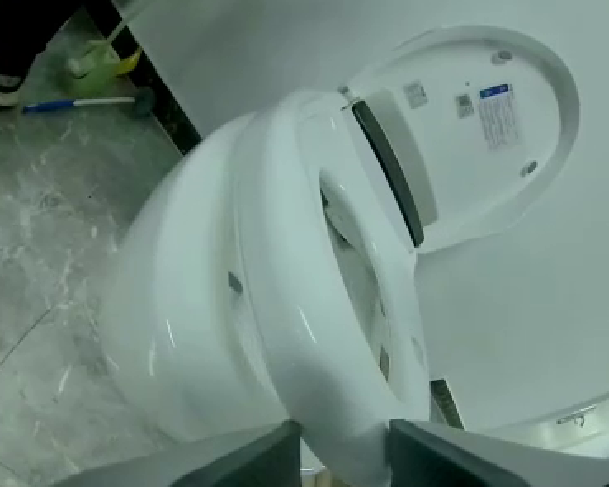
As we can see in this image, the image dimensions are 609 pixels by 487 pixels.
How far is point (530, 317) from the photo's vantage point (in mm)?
674

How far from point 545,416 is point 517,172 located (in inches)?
68.09

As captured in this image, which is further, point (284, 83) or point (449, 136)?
point (284, 83)

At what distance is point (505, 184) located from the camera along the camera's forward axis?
47.6cm

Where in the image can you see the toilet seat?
[312, 296]

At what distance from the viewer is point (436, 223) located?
0.518 metres

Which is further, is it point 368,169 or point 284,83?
point 284,83

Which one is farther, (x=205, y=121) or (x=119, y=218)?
(x=205, y=121)

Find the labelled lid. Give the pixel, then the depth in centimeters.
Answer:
(476, 129), 44.2 centimeters

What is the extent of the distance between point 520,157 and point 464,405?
1270 millimetres

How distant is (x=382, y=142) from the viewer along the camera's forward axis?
0.411 m

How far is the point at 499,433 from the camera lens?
3.518 feet

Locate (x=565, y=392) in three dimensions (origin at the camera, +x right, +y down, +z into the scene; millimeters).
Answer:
(1481, 777, 779)

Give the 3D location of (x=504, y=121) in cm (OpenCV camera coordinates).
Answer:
(40.8, -28.8, 42.5)

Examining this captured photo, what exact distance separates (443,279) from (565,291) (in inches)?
19.29

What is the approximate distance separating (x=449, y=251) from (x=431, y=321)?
293mm

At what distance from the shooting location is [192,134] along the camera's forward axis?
2.293 feet

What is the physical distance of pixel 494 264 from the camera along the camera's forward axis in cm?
64.3

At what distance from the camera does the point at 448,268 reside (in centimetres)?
69.5
